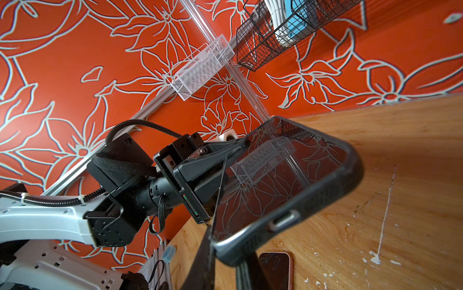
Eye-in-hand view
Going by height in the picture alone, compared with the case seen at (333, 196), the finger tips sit lower.
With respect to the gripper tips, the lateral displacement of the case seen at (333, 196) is 3.8 cm right.
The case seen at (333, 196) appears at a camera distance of 5.7 cm.
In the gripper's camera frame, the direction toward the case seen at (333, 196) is up.
